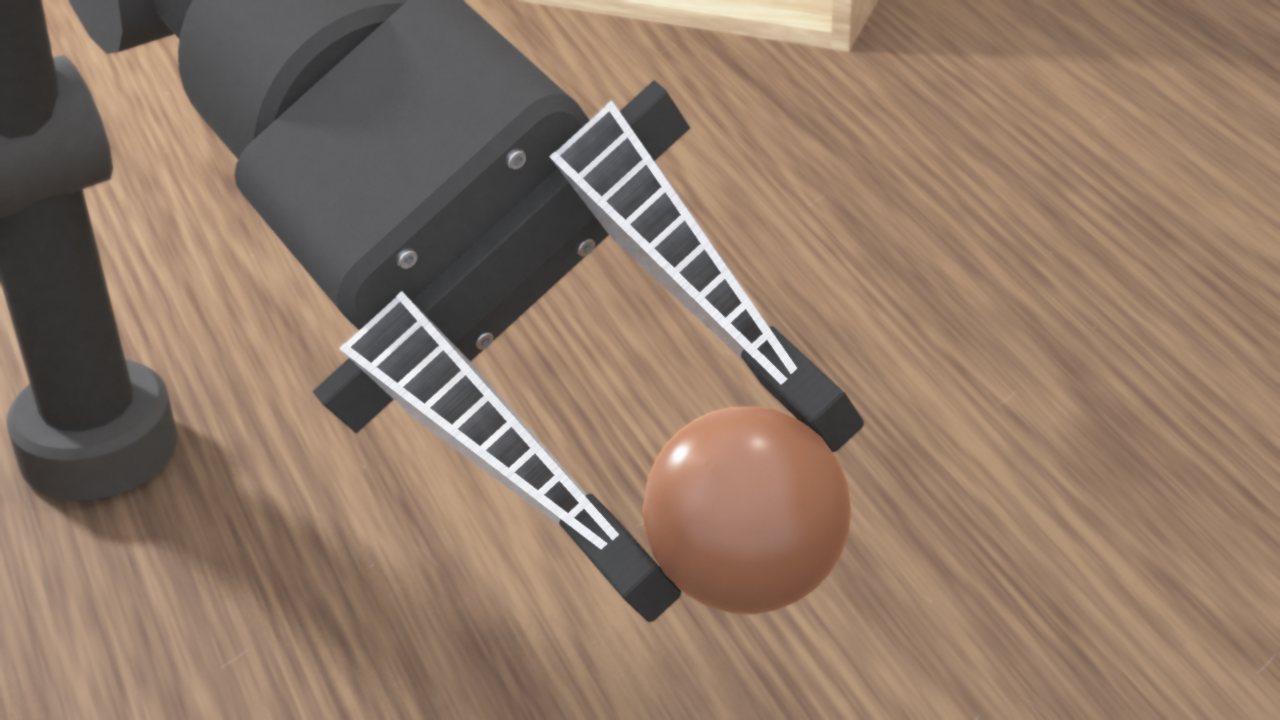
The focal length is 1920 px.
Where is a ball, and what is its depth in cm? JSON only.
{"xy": [747, 510], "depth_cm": 37.4}
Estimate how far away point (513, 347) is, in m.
1.05
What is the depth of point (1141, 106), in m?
1.22
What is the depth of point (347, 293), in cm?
43.8
